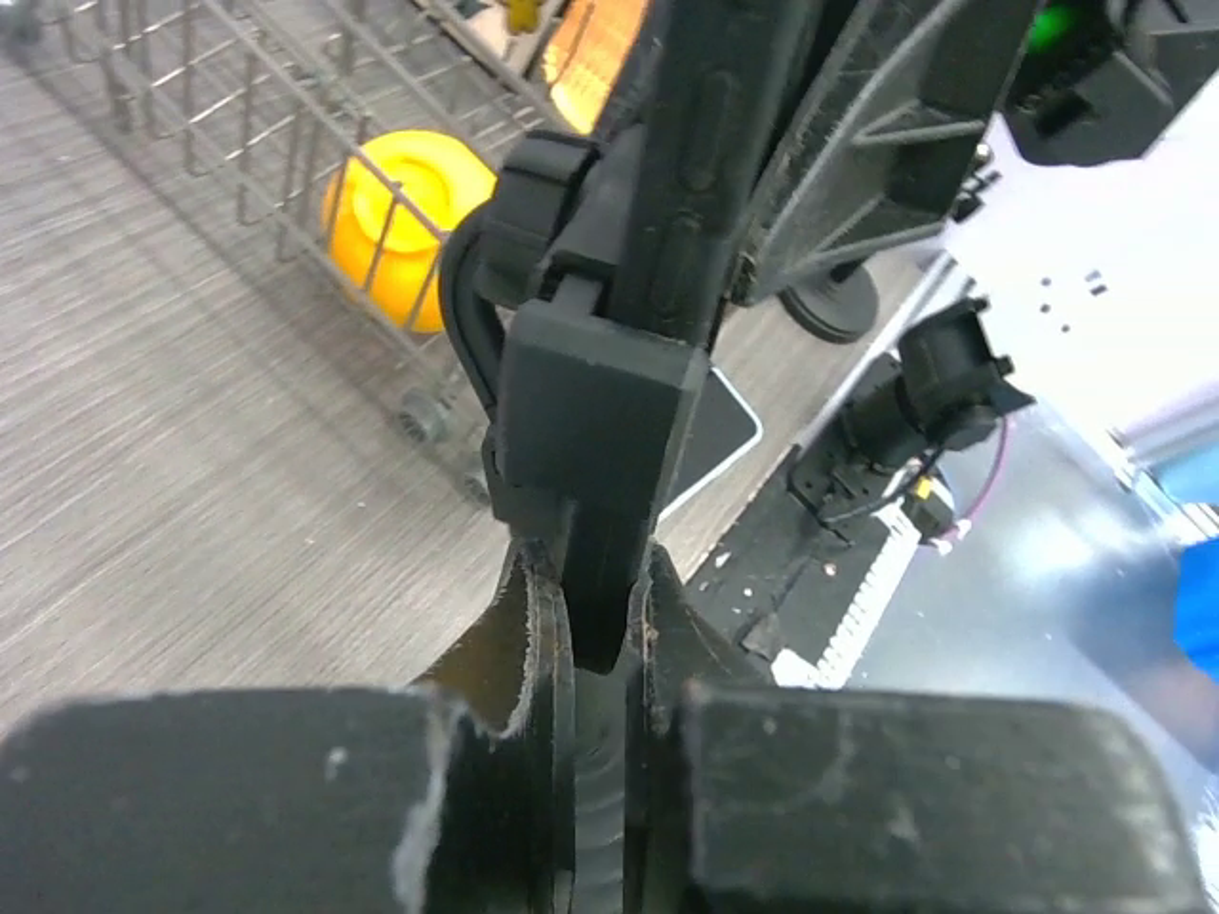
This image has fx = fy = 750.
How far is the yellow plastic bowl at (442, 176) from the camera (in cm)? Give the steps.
True size ≈ 9.2 cm
Edges: (370, 298), (430, 131)
Size in the image = √((430 - 370)² + (298 - 131)²) = 177 px
Depth = focal length · true size / size in the image = 750 · 9.2 / 177 = 39.0 cm
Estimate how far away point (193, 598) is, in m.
0.363
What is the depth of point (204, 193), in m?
0.452
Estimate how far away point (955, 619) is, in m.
0.585
